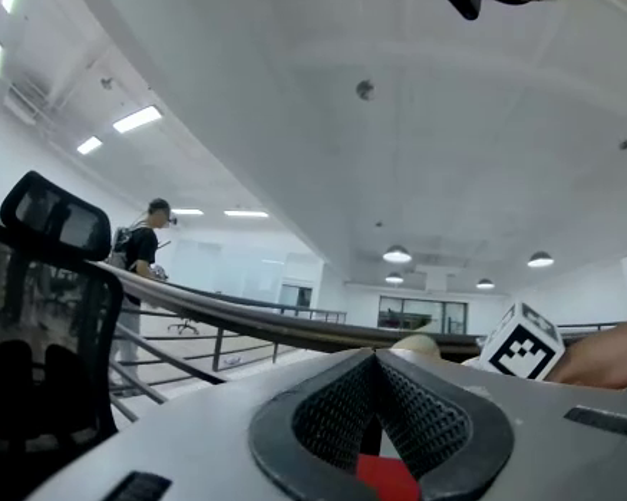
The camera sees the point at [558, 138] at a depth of 1.70 m.
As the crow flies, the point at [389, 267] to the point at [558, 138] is 6.10 m.
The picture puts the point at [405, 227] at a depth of 5.64 m.
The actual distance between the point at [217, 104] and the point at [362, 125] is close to 2.16 m.
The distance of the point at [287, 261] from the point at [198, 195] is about 3.01 m.
